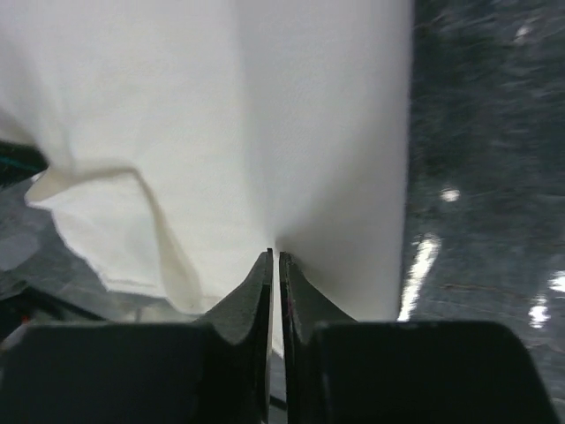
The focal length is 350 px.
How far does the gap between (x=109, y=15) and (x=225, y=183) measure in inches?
3.13

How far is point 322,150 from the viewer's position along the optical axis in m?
0.129

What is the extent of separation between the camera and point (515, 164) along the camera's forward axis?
4.23 inches

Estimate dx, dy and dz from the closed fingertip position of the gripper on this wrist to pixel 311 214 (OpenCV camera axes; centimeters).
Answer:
(1.5, -2.0, 0.1)

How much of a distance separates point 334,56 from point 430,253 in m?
0.087

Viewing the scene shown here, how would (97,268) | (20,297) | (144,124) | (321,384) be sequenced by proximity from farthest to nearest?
(20,297), (97,268), (144,124), (321,384)

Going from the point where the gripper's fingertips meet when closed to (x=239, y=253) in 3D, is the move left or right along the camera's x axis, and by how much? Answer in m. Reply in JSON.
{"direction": "left", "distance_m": 0.020}

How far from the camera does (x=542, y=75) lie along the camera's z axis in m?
0.091

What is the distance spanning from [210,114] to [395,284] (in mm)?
111

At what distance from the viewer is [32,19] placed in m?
0.148

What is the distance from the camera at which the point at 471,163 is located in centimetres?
11.3

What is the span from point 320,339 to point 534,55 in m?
0.099

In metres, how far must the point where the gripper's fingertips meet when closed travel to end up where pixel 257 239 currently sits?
0.027

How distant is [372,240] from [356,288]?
31mm

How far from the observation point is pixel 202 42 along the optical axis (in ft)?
0.403

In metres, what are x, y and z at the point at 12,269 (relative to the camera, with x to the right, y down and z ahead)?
(-0.306, 0.065, 0.390)

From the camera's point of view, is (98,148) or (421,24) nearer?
(421,24)

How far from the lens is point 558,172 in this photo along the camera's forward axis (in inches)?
4.10

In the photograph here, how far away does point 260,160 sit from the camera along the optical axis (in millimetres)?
144

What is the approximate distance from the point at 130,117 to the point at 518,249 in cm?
17.0

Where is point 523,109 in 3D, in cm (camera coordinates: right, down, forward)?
(6.9, -3.0, 9.8)

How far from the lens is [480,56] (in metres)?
0.094

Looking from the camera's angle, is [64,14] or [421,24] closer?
[421,24]

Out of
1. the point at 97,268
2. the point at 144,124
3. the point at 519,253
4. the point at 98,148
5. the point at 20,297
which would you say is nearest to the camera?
the point at 519,253

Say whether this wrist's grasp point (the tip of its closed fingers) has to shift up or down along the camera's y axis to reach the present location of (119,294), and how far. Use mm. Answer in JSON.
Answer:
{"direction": "down", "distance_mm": 52}

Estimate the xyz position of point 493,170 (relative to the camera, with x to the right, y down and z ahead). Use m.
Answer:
(0.069, -0.014, 0.111)
